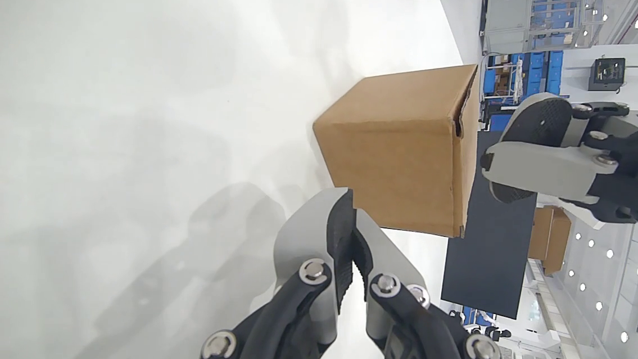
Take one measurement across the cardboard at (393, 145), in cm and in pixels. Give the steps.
Real size ≈ 10.3 cm
Endpoints: (389, 227), (398, 74)
Size in the image = √((398 − 389)² + (227 − 74)²) = 153 px
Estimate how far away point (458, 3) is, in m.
3.207
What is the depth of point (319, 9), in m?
0.154
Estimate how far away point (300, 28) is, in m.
0.143
